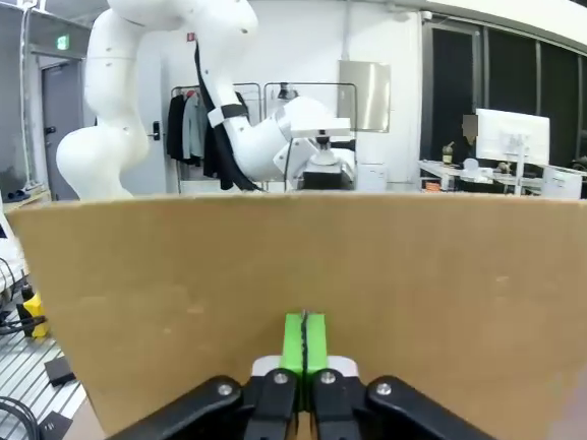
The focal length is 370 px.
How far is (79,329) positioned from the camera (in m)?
0.160

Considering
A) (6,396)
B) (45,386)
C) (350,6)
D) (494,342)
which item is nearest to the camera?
(494,342)

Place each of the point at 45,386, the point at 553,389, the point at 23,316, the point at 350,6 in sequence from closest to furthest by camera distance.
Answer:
the point at 553,389
the point at 45,386
the point at 23,316
the point at 350,6

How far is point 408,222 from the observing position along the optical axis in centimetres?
13.0

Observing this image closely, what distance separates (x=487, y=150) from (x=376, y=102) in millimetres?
1609

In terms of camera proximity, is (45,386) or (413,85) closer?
(45,386)

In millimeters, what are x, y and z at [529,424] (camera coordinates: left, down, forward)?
(-180, 151, 200)

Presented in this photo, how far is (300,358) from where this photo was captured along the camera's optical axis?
4.64 inches

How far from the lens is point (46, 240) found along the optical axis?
13.9cm

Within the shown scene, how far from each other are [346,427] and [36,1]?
3.982 m

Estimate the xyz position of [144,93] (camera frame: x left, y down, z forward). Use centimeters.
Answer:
(163.7, -141.5, 363.1)

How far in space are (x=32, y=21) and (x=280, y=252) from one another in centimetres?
398.7

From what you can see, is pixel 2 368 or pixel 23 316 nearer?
pixel 2 368

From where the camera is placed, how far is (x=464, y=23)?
3660 mm

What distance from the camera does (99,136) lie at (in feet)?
1.949

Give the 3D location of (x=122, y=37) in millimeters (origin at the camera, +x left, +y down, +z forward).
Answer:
(322, -353, 576)

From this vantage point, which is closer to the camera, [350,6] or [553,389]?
[553,389]

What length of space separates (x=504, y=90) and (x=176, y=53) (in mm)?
4046

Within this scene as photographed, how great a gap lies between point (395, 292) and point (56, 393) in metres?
0.590

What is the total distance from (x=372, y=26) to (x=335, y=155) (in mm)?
3957

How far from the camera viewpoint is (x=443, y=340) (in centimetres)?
16.0

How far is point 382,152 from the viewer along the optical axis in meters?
4.131

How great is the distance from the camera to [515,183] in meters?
2.604
